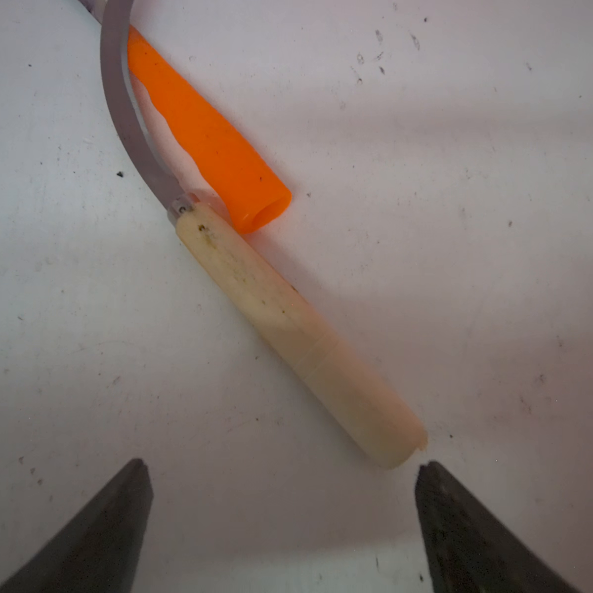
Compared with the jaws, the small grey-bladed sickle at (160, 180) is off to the left.
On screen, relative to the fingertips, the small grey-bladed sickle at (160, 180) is higher.
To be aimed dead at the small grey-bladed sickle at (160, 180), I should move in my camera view up.
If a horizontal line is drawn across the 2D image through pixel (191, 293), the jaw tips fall below it.
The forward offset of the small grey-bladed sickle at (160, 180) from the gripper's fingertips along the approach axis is 4.0 inches.
